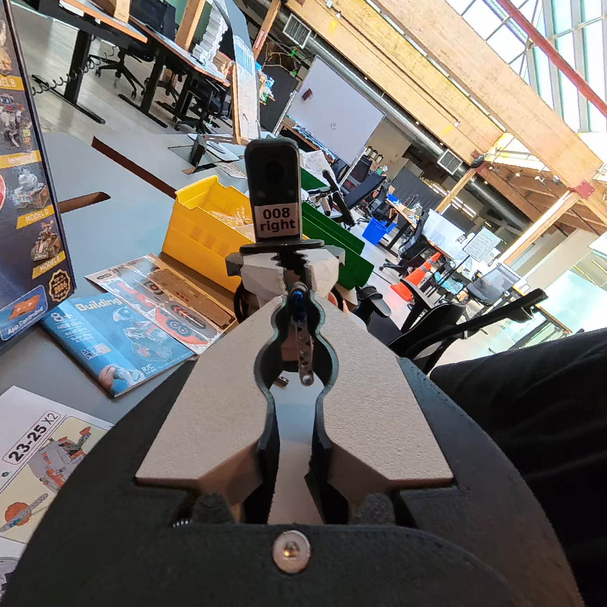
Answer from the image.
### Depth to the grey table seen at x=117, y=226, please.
0.513 m

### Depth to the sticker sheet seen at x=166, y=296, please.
0.446 m

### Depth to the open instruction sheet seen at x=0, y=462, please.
0.209 m

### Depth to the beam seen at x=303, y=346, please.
0.148 m

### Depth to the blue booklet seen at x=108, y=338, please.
0.335 m

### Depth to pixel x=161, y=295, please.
0.442 m

